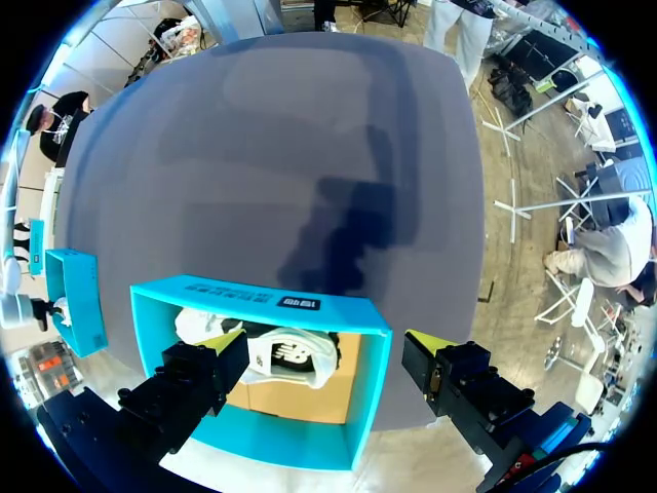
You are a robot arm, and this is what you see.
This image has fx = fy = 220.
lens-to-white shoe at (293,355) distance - 12 inches
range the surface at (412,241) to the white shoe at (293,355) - 11 inches
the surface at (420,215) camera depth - 14 inches
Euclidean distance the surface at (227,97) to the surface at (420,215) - 19 inches
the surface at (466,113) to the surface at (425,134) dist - 6 inches
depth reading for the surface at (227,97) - 14 inches
